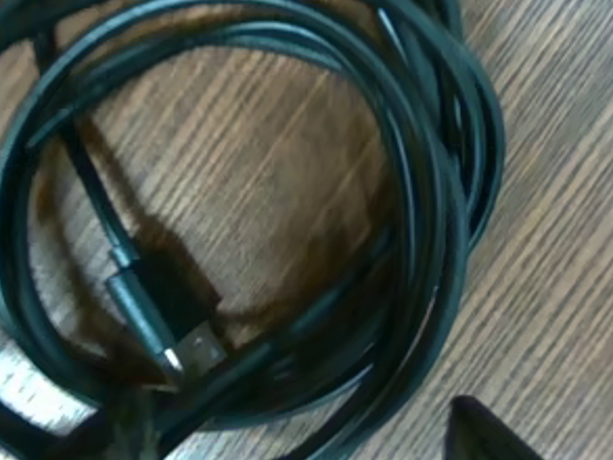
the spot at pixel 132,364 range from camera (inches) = 5.2
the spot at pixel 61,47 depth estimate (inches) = 4.9
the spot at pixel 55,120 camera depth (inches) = 4.9
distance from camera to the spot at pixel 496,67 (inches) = 5.0
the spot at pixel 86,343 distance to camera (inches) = 5.2
